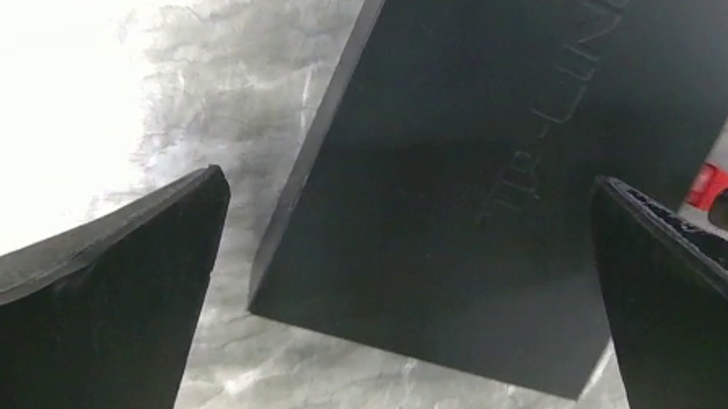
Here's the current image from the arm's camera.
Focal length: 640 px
the black switch seen at (564, 43) left or right of hand:
Right.
the black switch seen at (564, 43) approach-axis distance ahead of gripper:
3.0 cm.
